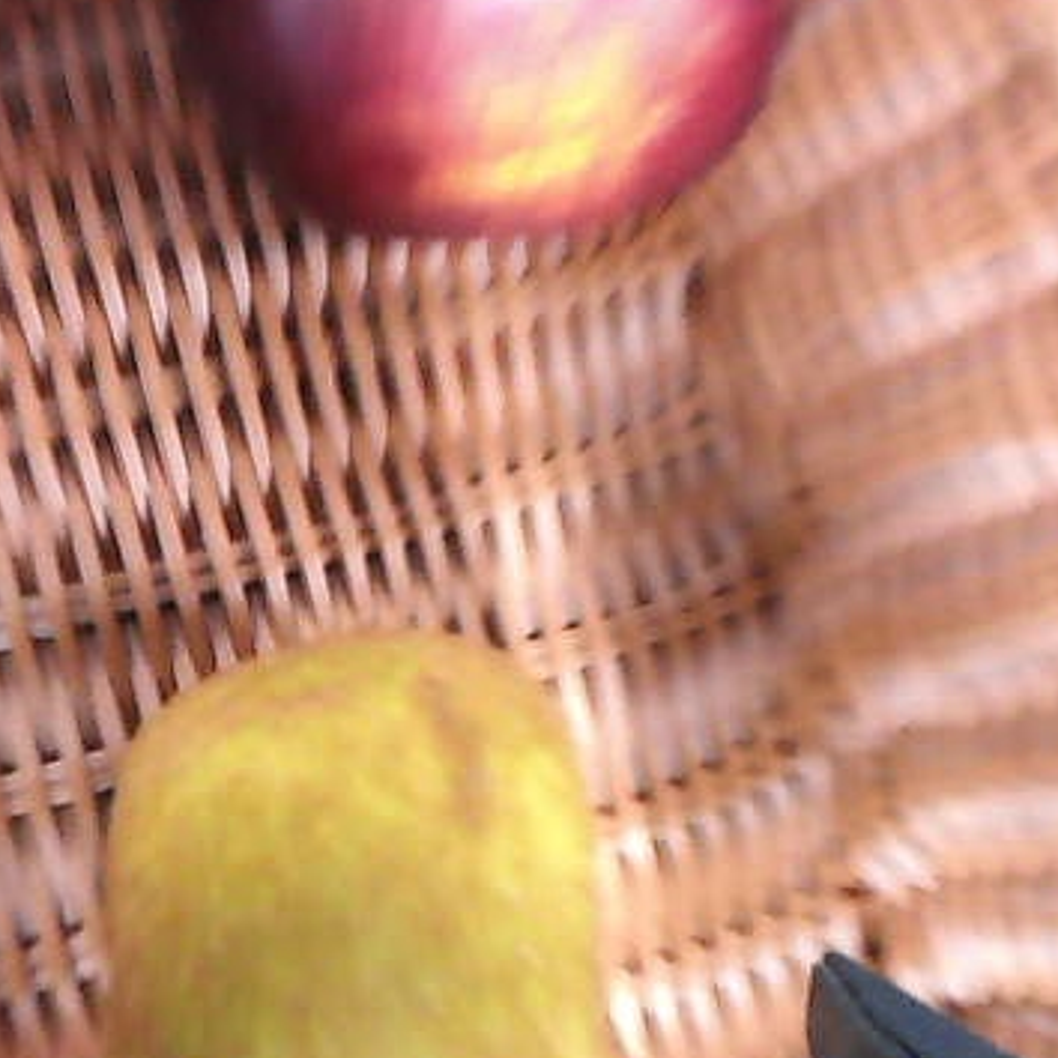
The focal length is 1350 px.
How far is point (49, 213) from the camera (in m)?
0.17
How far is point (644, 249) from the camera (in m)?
0.18
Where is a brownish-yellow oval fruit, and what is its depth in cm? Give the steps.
Pixel: (357, 975)
Edges: (101, 995), (602, 959)
Span in the image = √((602 − 101)² + (995 − 959)²) = 502 px
Actual span ≈ 5.0 cm
Depth = focal length × actual span / span in the image = 1350 × 5.0 / 502 = 13.4 cm
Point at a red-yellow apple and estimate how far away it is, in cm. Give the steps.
Pixel: (476, 79)
Edges: (216, 97), (757, 97)
Span in the image = 757 − 216 = 541 px
Actual span ≈ 5.9 cm
Depth = focal length × actual span / span in the image = 1350 × 5.9 / 541 = 14.7 cm
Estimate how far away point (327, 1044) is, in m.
0.13
